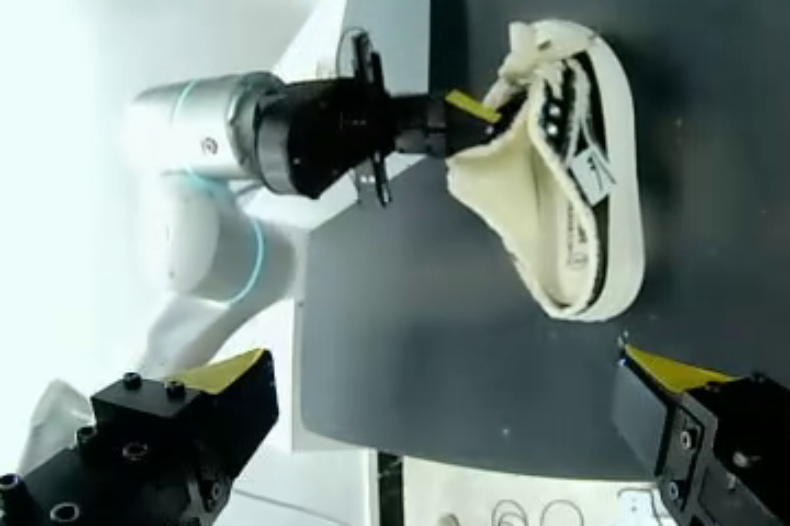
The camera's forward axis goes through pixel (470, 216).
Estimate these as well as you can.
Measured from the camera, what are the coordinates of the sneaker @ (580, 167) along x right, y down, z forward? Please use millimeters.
(86, -19, 297)
